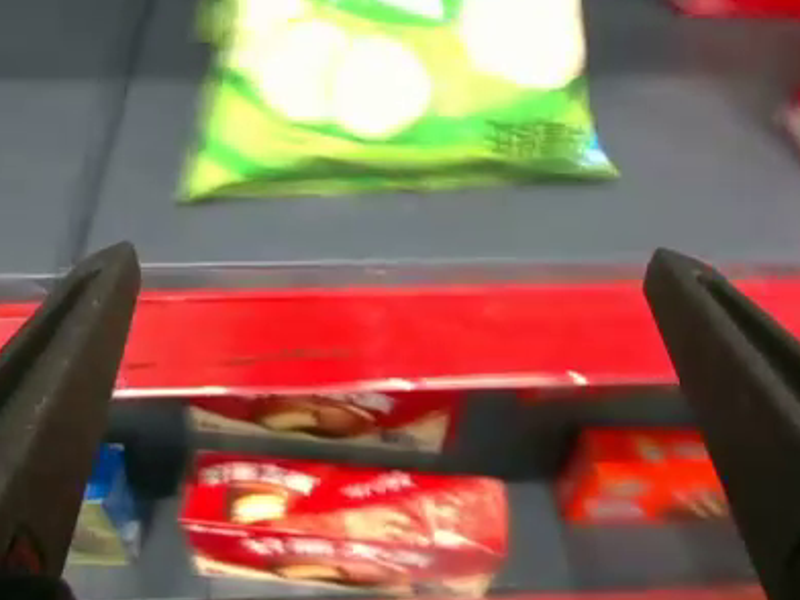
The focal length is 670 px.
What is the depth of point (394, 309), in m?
0.246
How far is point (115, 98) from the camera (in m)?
0.313
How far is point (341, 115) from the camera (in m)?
0.243
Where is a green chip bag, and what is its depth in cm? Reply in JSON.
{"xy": [390, 25], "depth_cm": 23.6}
